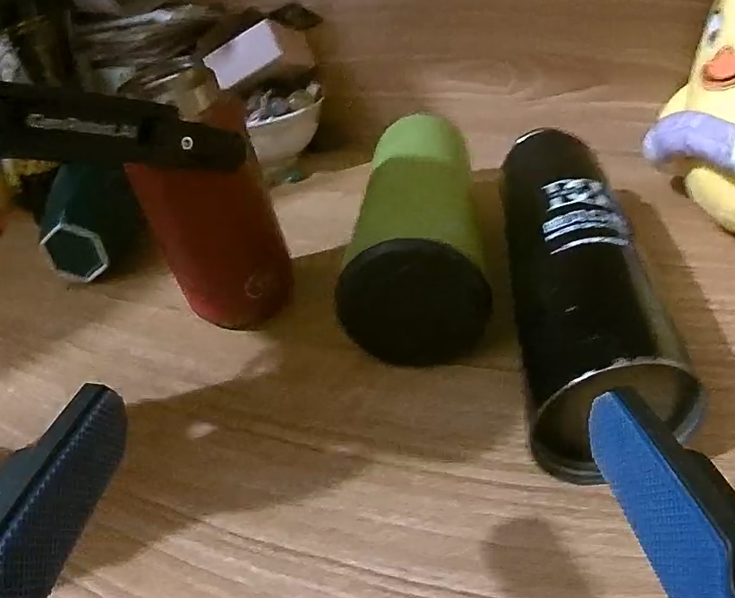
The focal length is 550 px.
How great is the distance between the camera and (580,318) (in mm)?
175

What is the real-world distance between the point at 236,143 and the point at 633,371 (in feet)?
0.565

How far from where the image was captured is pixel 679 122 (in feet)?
0.869

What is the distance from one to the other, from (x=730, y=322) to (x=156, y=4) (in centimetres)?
48.9

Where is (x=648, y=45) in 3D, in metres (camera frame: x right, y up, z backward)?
(0.220, 0.189, -0.354)

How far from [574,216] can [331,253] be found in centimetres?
15.7

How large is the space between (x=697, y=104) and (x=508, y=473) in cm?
24.2

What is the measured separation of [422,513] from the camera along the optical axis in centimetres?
18.8

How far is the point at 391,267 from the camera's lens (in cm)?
21.8

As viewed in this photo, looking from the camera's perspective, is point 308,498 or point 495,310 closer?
point 308,498

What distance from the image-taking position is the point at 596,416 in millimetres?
111

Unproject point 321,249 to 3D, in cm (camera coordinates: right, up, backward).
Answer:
(-2.8, 3.0, -33.8)

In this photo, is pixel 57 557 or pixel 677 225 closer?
pixel 57 557

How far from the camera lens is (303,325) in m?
0.280

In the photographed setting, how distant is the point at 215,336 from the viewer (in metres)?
0.277

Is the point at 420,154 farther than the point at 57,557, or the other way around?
the point at 420,154

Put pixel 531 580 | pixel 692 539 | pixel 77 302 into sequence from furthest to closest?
pixel 77 302 > pixel 531 580 > pixel 692 539

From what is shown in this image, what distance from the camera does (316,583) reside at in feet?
0.551

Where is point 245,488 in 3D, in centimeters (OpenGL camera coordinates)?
(-4.6, -7.4, -20.2)

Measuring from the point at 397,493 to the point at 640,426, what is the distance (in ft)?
0.392

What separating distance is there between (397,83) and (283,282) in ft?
0.793

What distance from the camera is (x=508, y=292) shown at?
0.932 feet

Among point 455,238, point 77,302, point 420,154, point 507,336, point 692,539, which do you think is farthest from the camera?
point 77,302
